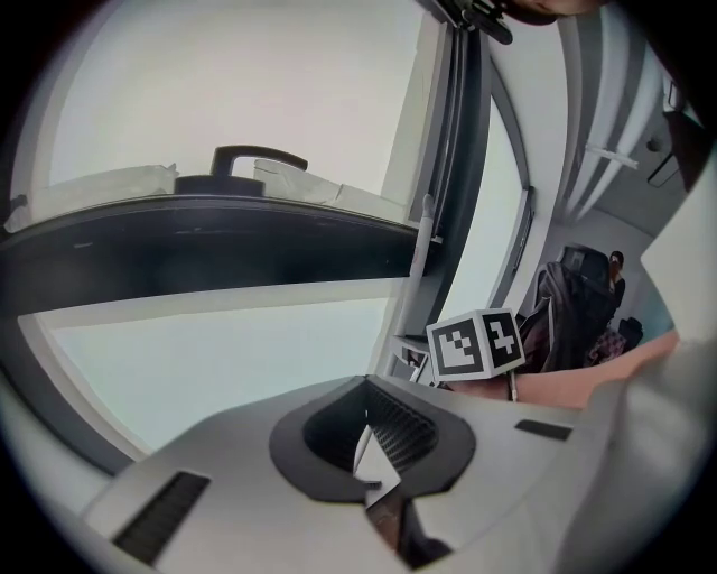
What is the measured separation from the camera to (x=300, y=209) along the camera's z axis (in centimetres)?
19.1

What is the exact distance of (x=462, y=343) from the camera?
14.7cm

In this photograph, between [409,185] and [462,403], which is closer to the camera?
[462,403]

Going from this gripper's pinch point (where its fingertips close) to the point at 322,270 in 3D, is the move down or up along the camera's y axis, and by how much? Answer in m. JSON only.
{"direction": "up", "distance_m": 0.080}

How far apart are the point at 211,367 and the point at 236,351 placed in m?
0.063

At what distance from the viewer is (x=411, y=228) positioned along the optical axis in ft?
1.140

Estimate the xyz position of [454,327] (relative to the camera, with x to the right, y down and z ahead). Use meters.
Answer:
(0.095, 0.040, 0.158)

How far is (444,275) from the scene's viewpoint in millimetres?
383

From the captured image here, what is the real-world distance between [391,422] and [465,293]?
103.2cm

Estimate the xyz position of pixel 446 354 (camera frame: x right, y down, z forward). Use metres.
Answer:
(0.090, 0.069, 0.160)

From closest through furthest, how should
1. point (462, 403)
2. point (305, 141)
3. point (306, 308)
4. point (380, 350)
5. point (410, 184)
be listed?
1. point (462, 403)
2. point (305, 141)
3. point (306, 308)
4. point (410, 184)
5. point (380, 350)

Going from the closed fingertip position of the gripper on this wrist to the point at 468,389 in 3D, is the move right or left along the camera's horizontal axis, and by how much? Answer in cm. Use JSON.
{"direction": "right", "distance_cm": 11.1}

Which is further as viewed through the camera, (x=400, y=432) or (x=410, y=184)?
(x=410, y=184)

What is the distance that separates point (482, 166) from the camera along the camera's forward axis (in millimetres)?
309

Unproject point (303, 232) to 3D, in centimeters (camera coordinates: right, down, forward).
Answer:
(-7.3, -7.1, 20.1)

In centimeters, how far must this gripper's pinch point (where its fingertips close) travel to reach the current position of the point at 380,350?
48.4

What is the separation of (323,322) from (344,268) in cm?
15.4

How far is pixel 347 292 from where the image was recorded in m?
0.364

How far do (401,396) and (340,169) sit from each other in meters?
0.326

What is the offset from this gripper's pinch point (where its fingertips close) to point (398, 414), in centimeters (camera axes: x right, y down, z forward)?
(1.0, 0.8, -4.0)

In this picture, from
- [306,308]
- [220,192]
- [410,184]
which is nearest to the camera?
[220,192]

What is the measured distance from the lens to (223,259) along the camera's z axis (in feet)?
0.514

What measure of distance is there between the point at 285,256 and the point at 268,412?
0.178 meters

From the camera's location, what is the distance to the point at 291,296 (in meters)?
0.290

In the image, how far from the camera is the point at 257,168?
182 millimetres

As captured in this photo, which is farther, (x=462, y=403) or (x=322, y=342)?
(x=322, y=342)

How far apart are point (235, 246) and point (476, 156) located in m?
0.496
